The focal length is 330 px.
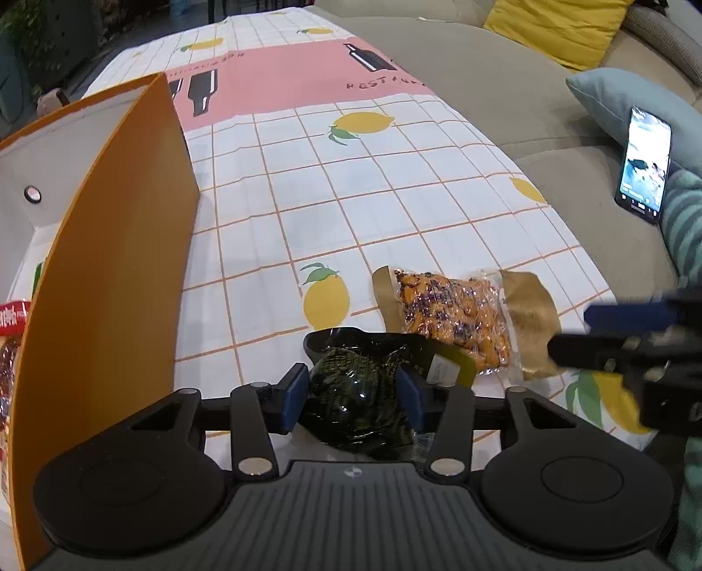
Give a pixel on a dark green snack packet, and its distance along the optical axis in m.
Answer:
[358, 390], 0.137 m

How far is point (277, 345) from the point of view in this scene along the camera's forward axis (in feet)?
0.62

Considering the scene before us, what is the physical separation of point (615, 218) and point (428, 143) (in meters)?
0.25

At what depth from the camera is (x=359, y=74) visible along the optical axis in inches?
15.46

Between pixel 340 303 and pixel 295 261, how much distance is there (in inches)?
1.74

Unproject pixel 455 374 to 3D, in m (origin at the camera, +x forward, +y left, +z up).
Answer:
(0.145, -0.048, -0.038)

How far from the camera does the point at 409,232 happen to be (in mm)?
240

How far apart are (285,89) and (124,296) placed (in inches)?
13.93

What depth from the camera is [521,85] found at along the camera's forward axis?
1.493 ft

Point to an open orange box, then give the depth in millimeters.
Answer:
(114, 263), 115 millimeters

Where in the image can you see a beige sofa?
(504, 101)

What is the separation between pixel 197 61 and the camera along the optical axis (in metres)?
0.44

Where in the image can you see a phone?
(645, 162)

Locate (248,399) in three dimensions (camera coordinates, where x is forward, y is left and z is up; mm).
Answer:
(92, 31, -32)

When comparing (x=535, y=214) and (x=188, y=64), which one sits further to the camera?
(x=188, y=64)

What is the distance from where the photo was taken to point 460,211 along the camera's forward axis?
0.841 feet

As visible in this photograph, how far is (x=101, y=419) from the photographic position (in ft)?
0.30

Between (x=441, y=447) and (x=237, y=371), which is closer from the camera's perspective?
(x=441, y=447)

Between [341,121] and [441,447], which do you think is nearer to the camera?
[441,447]

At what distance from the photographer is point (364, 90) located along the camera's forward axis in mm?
366

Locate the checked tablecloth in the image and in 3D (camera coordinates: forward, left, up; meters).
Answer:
(373, 197), at (0.257, -0.017, 0.077)

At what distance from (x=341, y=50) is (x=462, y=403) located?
0.58 meters
